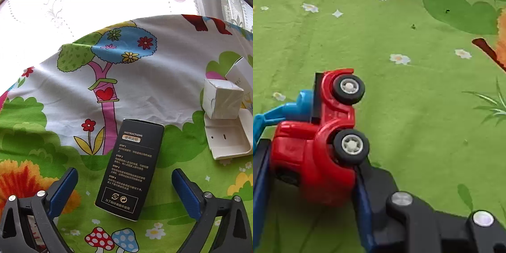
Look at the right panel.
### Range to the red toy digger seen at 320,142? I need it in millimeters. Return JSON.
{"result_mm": 91}

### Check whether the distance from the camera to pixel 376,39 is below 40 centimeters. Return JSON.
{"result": true}

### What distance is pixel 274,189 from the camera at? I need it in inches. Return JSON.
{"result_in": 4.6}

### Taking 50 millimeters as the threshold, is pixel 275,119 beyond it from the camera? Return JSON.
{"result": true}

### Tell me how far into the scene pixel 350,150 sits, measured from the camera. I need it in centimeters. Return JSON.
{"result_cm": 9.1}

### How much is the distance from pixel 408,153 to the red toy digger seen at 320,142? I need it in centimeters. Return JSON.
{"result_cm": 6.0}

